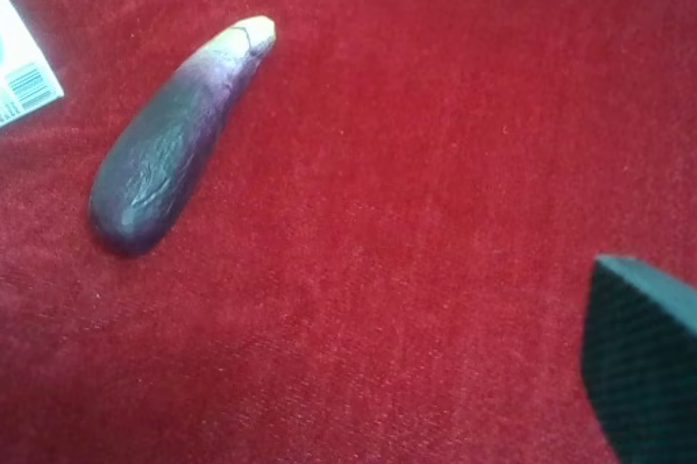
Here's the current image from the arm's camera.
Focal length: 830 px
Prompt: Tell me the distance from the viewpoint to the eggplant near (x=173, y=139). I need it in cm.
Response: 39.6 cm.

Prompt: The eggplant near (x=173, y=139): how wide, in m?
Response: 0.039 m.

